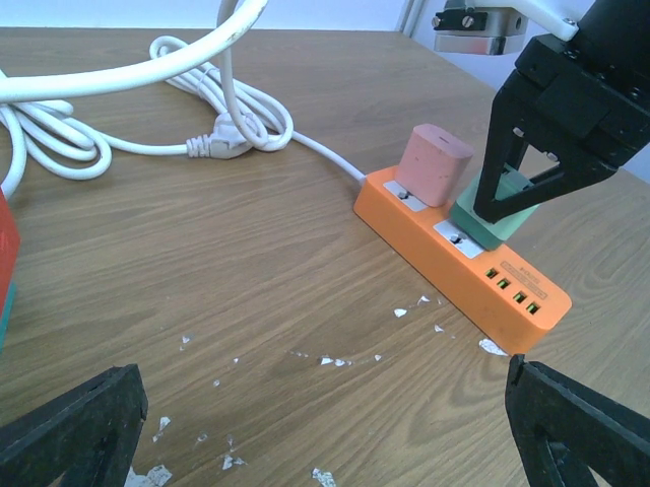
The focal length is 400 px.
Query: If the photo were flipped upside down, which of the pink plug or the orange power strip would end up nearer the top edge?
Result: the orange power strip
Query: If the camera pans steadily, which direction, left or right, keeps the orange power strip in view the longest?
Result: right
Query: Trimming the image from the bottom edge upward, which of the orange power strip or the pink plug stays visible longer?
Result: the pink plug
